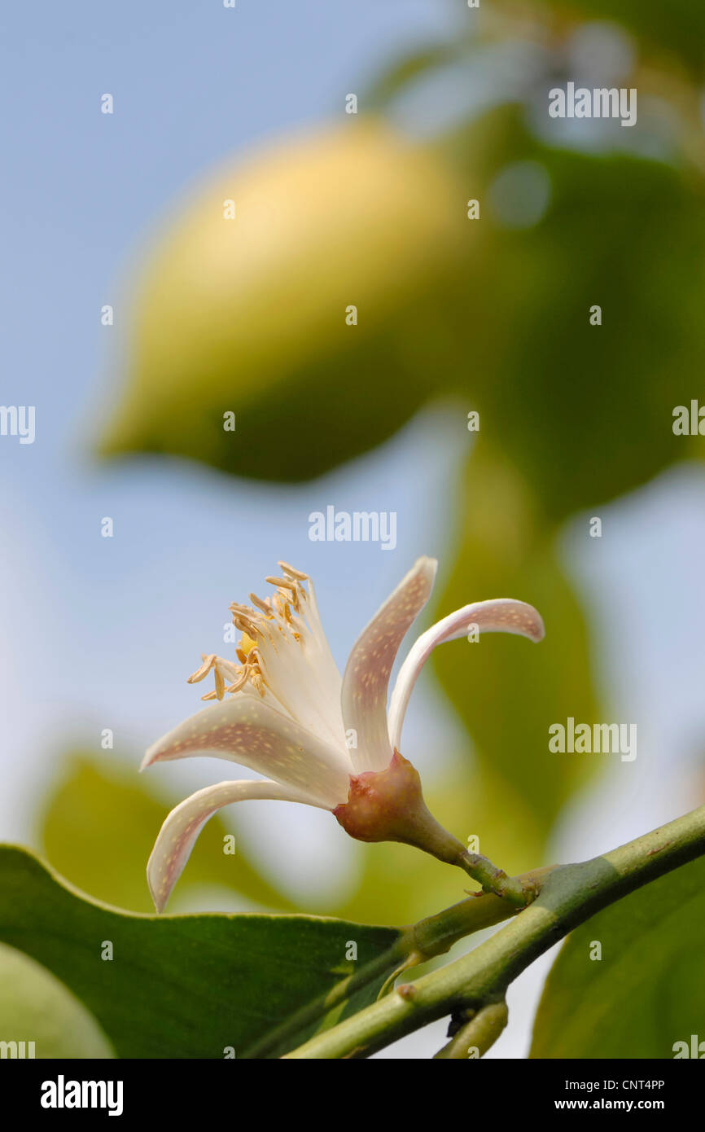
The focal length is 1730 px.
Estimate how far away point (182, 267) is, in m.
0.303
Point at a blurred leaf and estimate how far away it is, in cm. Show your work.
Pixel: (515, 666)
Edge pixels: (481, 432), (528, 866)
Apparent span = √((528 - 481)² + (866 - 432)²) = 437 px
Real span ≈ 7.5 cm
Depth = focal length · real span / apparent span = 1730 · 7.5 / 437 = 29.7 cm
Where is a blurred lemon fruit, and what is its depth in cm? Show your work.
Pixel: (296, 307)
Edge pixels: (154, 449), (440, 161)
Apparent span = √((440 - 154)² + (449 - 161)²) = 406 px
Real span ≈ 7.0 cm
Depth = focal length · real span / apparent span = 1730 · 7.0 / 406 = 29.8 cm
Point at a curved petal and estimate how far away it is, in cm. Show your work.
Pixel: (380, 664)
Edge pixels: (356, 769), (419, 558)
Apparent span = √((419 - 356)² + (769 - 558)²) = 220 px
Real span ≈ 2.0 cm
Depth = focal length · real span / apparent span = 1730 · 2.0 / 220 = 15.7 cm
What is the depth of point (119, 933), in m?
0.164
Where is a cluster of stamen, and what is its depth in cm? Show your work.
Pixel: (254, 633)
Edge pixels: (209, 699), (301, 572)
Apparent span = √((301 - 209)² + (699 - 572)²) = 157 px
Real span ≈ 1.6 cm
Depth = focal length · real span / apparent span = 1730 · 1.6 / 157 = 17.6 cm
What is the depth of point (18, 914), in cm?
16.3
